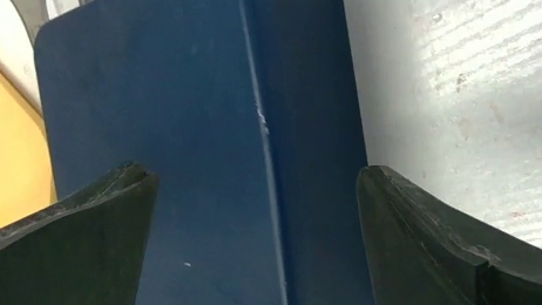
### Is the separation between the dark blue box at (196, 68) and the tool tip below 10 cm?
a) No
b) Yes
b

